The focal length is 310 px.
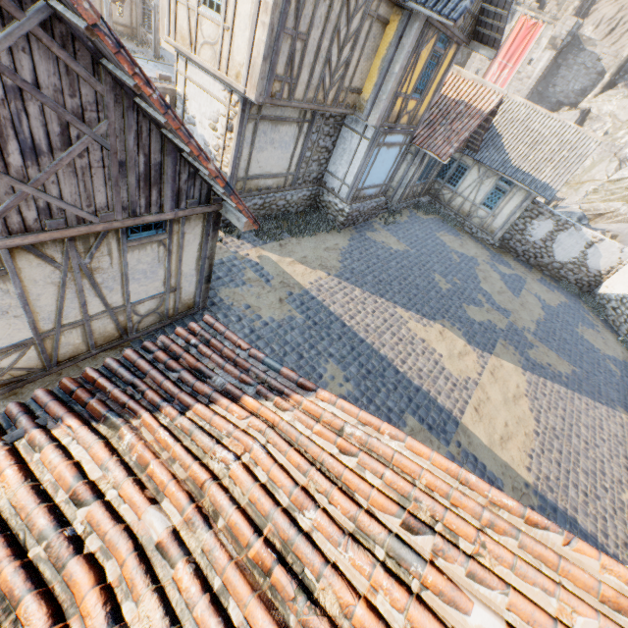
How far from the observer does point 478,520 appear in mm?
2100

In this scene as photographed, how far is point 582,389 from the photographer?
1143 cm

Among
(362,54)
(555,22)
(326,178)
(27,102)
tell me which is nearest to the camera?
(27,102)

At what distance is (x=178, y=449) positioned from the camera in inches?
90.7

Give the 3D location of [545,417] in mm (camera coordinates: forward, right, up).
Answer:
(9609, 7072, -3168)

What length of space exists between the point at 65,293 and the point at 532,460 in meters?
11.0

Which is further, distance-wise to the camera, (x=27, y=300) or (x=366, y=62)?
(x=366, y=62)

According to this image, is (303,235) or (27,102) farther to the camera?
(303,235)

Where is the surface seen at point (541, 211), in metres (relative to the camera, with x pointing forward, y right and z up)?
(17.09, 12.37, 5.58)

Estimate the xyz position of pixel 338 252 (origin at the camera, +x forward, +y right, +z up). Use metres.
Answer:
(12.09, 0.93, 2.36)

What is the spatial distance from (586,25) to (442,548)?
3731 inches

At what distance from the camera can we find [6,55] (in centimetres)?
272

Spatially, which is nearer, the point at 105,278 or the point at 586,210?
the point at 105,278

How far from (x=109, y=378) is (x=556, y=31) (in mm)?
55018

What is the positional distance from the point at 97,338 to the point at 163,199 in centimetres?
312

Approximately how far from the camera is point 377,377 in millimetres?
8367

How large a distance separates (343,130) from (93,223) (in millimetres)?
10456

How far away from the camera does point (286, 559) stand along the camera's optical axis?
1829 millimetres

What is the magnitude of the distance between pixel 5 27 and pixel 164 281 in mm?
4092

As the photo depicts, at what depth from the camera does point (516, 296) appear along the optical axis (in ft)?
49.1

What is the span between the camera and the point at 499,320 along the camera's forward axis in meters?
12.8

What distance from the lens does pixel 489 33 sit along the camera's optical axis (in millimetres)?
11055

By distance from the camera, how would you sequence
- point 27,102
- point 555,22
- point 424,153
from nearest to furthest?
1. point 27,102
2. point 424,153
3. point 555,22
